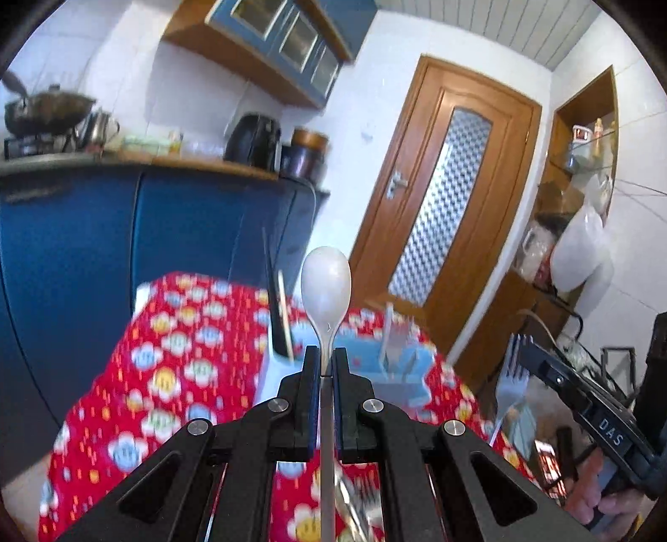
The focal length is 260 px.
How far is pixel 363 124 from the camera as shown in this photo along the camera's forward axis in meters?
1.46

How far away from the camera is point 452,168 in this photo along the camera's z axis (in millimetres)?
1359

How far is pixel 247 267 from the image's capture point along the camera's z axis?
1.13 meters

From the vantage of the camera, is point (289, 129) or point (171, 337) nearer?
point (171, 337)

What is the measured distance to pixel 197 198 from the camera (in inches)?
26.87

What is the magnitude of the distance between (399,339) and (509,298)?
1.21 meters

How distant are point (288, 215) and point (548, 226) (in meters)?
1.35

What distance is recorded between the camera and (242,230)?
98.1 centimetres

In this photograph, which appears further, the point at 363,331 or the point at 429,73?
the point at 429,73

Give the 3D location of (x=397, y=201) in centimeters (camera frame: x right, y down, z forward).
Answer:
(38.7, -42.2, 149.9)

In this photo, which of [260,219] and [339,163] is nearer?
[260,219]

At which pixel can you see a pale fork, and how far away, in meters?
(509,386), 0.149 meters

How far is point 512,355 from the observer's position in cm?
15.6

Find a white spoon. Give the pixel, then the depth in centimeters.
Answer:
(326, 289), 13.6 centimeters

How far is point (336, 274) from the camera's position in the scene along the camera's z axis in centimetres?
14.1

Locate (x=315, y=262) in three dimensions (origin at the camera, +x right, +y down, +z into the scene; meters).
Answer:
(-0.010, -0.005, 0.144)

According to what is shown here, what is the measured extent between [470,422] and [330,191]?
4.946 feet

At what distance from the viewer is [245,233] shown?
3.308ft

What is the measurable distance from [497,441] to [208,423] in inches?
16.89
